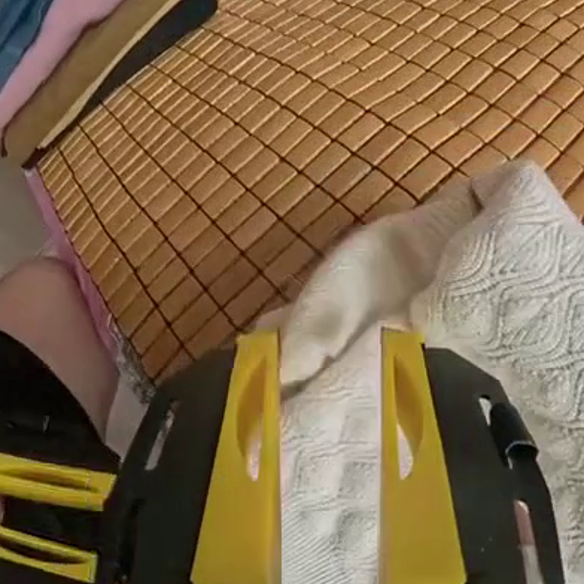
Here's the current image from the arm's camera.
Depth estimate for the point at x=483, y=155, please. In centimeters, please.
30.4 centimeters.

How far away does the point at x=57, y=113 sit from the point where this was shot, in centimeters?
46.8 centimeters.

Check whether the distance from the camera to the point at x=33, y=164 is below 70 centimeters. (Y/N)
Y.

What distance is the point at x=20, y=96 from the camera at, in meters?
0.449 meters.

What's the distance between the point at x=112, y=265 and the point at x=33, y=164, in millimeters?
265 millimeters.

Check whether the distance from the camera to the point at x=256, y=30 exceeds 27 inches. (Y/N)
N.

